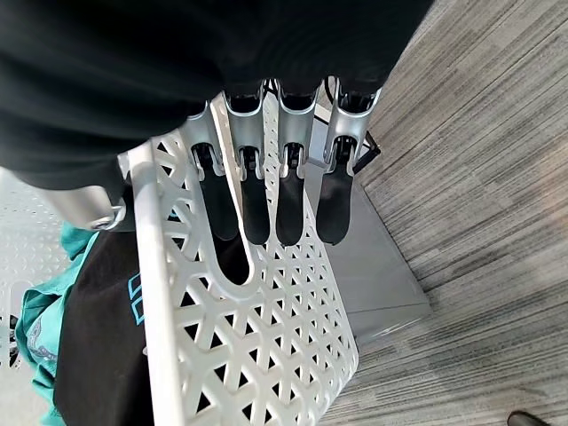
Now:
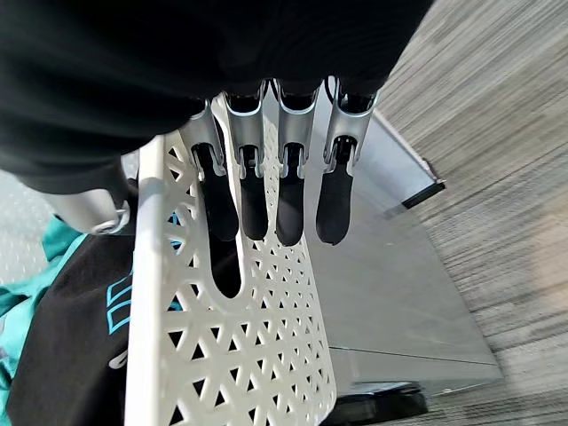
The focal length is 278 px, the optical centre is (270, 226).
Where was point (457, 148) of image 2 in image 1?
[386, 109]
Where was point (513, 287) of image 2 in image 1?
[437, 234]
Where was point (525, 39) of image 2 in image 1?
out of view
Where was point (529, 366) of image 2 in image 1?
[453, 299]
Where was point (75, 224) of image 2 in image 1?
on the gripper
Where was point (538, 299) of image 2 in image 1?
[457, 241]
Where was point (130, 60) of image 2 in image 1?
on the gripper
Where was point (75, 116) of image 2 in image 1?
on the gripper
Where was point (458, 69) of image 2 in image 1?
hidden
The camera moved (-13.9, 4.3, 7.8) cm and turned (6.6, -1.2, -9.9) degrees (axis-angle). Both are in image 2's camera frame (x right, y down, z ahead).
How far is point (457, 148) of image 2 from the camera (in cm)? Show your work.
Match in image 1: (386, 109)
Lens distortion: small
Corrected for the turn = (386, 109) rotated by (-6.6, 1.2, 9.9) degrees = (404, 165)
Disparity in x = 404 − 457 = -53 px
Pixels from centre = 404 − 270 = 134 px
Depth = (focal length × move right − pixels from centre × move ahead) / disparity = (278 × (-13.9) − 134 × 7.8) / (-53) = (-3864.2 − 1045.2) / (-53) = -4909.4 / (-53) = 92.6 cm
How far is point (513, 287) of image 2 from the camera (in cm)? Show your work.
Match in image 1: (437, 234)
Lens distortion: small
Corrected for the turn = (437, 234) rotated by (-6.6, 1.2, 9.9) degrees = (441, 297)
Disparity in x = 441 − 513 = -72 px
Pixels from centre = 441 − 270 = 171 px
Depth = (focal length × move right − pixels from centre × move ahead) / disparity = (278 × (-13.9) − 171 × 7.8) / (-72) = (-3864.2 − 1333.8) / (-72) = -5198 / (-72) = 72.2 cm
